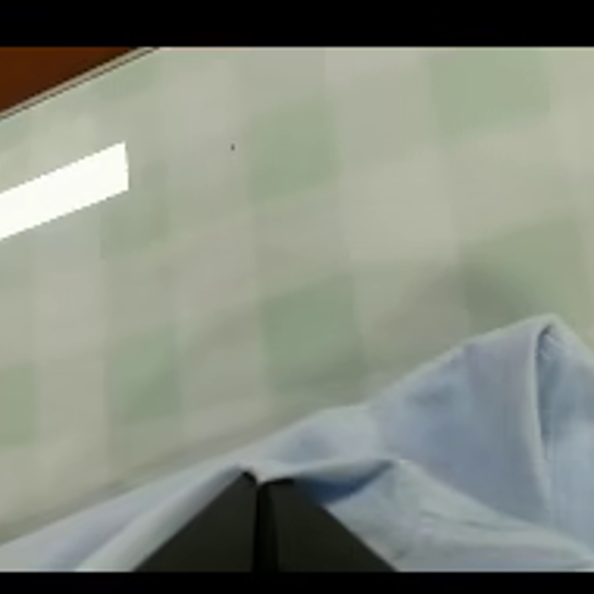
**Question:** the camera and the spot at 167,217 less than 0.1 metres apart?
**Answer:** No.

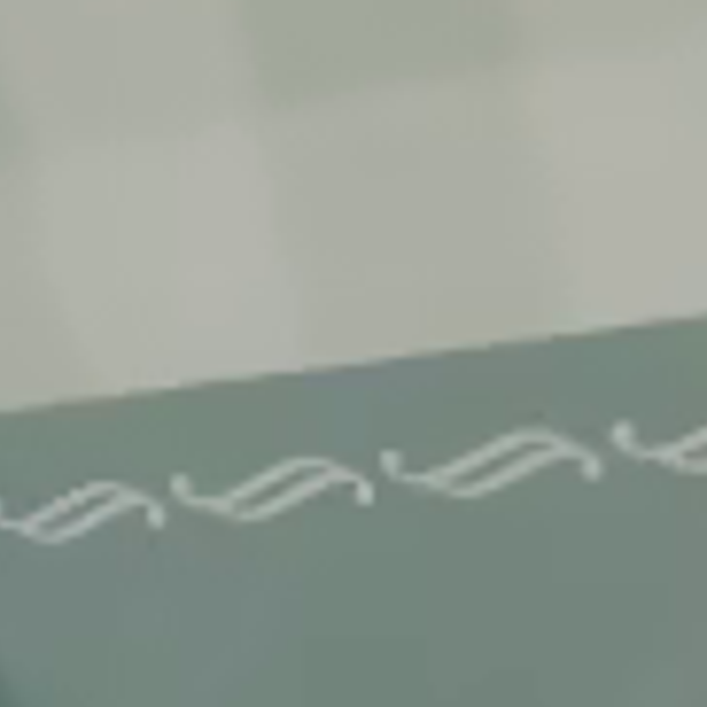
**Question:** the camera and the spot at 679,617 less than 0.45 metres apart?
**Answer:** Yes.

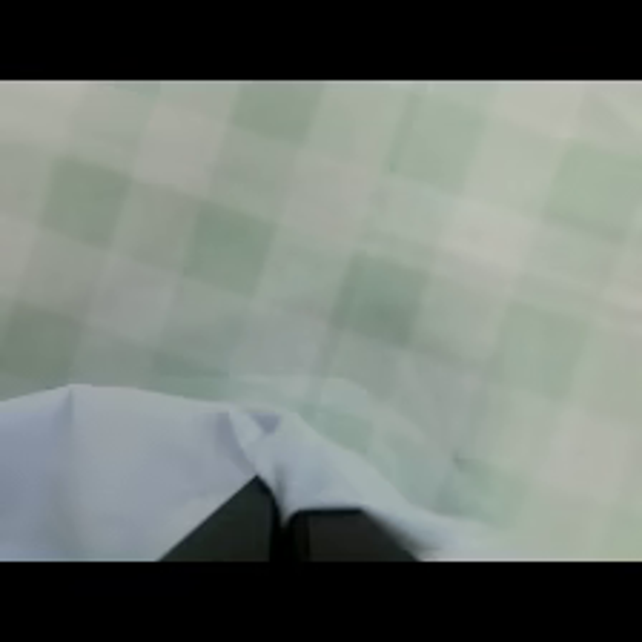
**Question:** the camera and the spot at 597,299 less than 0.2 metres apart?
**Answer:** No.

